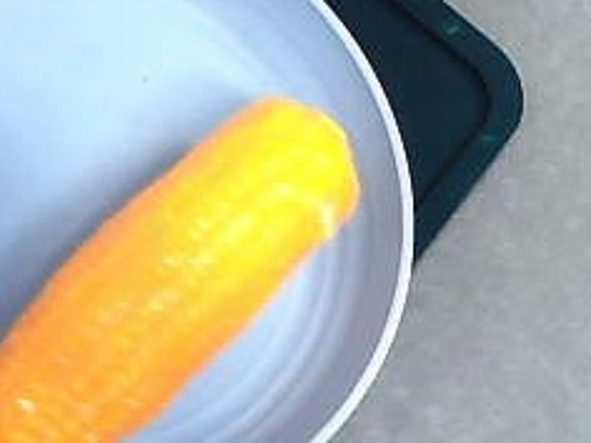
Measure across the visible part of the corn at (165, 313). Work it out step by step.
True span ≈ 4.7 cm
Edges: (90, 236), (211, 360)
Span in pixels = sqrt((211 - 90)^2 + (360 - 236)^2) = 173 px
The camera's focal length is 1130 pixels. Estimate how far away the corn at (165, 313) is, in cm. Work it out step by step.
Distance = focal length * true span / span in pixels = 1130 * 4.7 / 173 = 30.7 cm
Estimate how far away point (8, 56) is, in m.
0.35
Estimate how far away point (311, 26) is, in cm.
35.2
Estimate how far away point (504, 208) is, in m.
0.40
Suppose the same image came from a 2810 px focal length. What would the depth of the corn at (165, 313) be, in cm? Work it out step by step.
Distance = focal length * true span / span in pixels = 2810 * 4.7 / 173 = 76.3 cm
